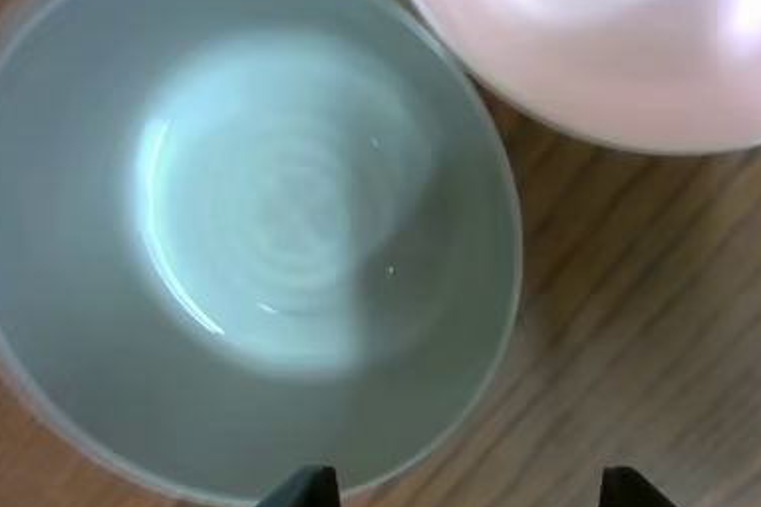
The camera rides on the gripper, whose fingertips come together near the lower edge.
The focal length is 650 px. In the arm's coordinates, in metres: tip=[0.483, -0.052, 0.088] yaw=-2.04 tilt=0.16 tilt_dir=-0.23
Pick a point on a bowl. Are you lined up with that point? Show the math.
Bowl: pixel (231, 213)
Where the gripper would land: (470, 314)
Offset right in the picture ≈ -0.067 m
Offset up in the picture ≈ 0.026 m
Picture right, in the arm's axes = (cos(yaw), sin(yaw)) = (cos(-2.04), sin(-2.04)) = (-0.452, -0.892)
Picture up, in the arm's axes = (-sin(yaw), cos(yaw)) = (0.892, -0.452)
Move = offset right × picture right + offset up × picture up = -0.067 × (-0.452, -0.892) + 0.026 × (0.892, -0.452) = (0.053, 0.048) m
New position = tip + move = (0.483, -0.052) + (0.053, 0.048) = (0.536, -0.004) m
Length of the move = √(0.053² + 0.048²) = 0.072 m
Lined up (within 0.02 m)? 0.072 ≥ 0.02, so no
